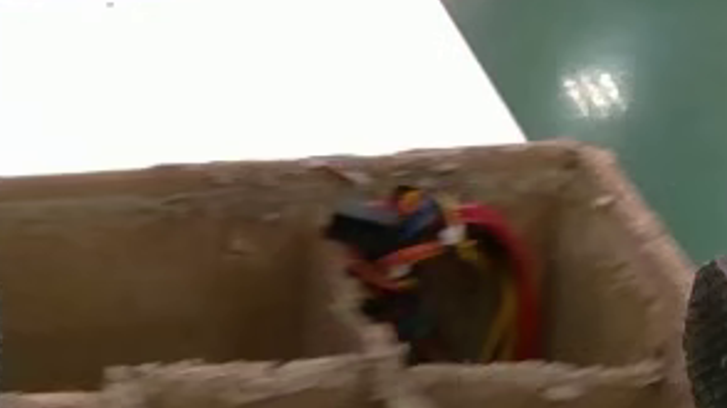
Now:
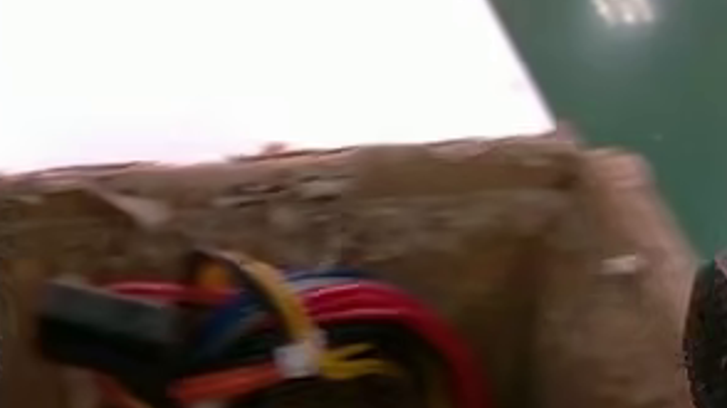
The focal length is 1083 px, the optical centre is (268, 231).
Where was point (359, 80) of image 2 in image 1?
[395, 141]
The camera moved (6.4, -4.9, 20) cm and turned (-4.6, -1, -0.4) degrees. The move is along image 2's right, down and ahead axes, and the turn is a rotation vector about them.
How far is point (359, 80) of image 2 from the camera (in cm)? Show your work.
Same point in image 1: (395, 141)
Lens distortion: small
With the camera's turn undone = (395, 141) rotated by (4.6, 1, 0.4) degrees = (417, 53)
Disparity in x = 417 - 359 = 58 px
Pixels from centre = 417 - 268 = 149 px
Depth = (focal length · move right - pixels from centre · move ahead) / disparity = (1083 · 6.4 - 149 · 20) / 58 = (6931.2 - 2980) / 58 = 3951.2 / 58 = 68.1 cm
